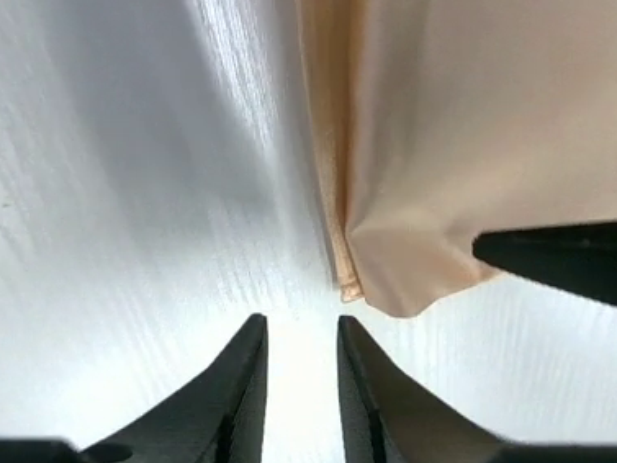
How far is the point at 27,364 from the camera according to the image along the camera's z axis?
167 mm

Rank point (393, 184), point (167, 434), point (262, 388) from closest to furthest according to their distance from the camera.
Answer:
point (167, 434)
point (262, 388)
point (393, 184)

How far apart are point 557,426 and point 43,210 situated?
9.44 inches

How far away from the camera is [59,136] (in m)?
0.138

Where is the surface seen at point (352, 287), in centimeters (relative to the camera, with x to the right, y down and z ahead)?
(1.3, 1.6, 18.9)

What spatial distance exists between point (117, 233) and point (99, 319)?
2.7 cm

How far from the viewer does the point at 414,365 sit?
0.225 m

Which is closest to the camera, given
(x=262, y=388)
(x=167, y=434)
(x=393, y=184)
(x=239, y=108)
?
(x=167, y=434)

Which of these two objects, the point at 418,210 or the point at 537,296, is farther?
the point at 537,296

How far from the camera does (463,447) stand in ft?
0.245

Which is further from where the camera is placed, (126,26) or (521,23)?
(521,23)

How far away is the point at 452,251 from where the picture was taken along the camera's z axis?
188 mm

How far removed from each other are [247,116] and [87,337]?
0.073 m

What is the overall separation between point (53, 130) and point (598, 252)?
11.6 centimetres

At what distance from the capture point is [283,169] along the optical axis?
16.2 centimetres

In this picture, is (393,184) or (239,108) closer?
(239,108)

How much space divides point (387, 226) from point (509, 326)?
0.081 metres

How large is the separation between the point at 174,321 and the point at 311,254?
42 mm

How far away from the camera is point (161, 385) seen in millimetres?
187

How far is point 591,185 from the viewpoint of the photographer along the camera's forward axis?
19.6 cm

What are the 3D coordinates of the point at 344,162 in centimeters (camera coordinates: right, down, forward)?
(0.9, -1.8, 16.6)

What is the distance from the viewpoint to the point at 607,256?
13.0 centimetres

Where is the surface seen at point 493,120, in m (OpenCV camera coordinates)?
(0.049, -0.029, 0.170)
